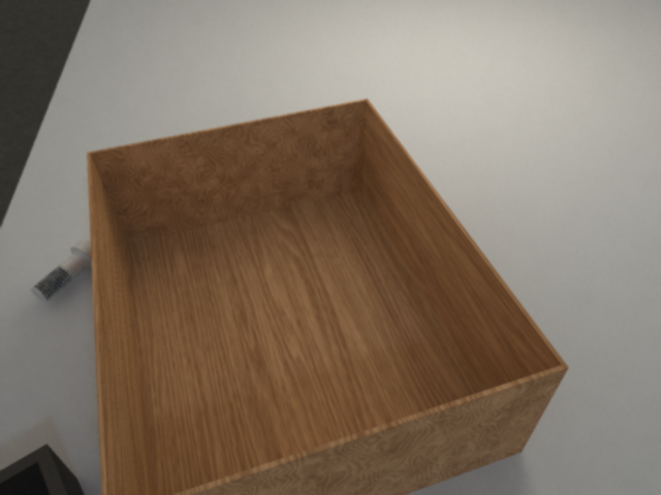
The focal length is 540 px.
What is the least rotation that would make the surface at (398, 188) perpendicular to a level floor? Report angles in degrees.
0
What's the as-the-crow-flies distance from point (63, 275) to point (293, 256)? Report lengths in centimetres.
18.2
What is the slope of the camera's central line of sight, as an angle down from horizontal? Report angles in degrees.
46
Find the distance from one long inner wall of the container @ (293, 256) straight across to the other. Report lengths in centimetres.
21.9
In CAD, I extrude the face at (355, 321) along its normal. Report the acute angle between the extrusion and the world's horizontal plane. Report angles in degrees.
90
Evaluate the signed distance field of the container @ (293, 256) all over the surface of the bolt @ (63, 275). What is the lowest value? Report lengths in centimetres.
1.6
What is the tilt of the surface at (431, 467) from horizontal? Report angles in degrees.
90
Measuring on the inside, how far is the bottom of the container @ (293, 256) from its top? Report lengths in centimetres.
9.6
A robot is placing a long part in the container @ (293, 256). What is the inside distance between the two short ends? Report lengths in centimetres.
26.8
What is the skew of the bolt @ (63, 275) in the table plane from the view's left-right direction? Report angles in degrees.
61
